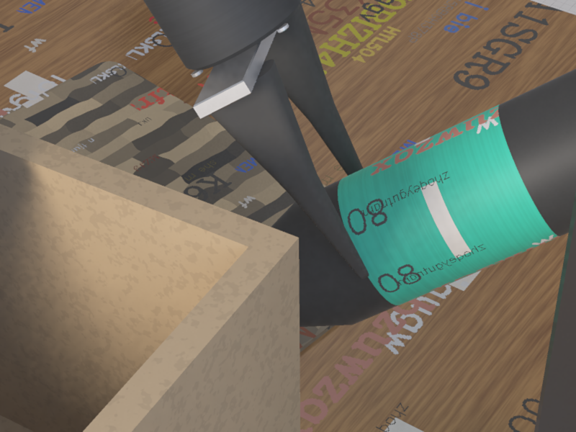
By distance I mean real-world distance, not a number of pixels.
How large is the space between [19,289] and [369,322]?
0.19m

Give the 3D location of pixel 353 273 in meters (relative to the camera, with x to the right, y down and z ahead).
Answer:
(0.027, 0.024, 0.541)

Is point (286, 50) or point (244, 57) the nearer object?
point (244, 57)

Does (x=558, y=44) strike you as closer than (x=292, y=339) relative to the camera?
No

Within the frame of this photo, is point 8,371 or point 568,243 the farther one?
point 8,371

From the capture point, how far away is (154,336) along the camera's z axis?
496 mm

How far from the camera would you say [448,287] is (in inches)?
26.26

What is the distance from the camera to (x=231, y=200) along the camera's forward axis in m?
0.72

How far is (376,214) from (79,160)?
0.13 metres

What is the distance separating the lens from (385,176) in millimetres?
542

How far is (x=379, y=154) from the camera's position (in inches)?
29.54

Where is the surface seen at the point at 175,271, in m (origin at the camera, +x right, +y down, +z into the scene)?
(-0.040, 0.020, 0.465)

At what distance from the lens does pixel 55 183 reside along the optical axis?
0.47m

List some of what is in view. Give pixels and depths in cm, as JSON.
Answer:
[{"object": "bottle", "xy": [443, 207], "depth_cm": 52.5}]

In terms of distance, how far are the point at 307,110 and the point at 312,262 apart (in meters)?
0.07

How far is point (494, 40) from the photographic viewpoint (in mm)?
838

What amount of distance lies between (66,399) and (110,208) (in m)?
0.13

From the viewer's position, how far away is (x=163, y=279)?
471 millimetres
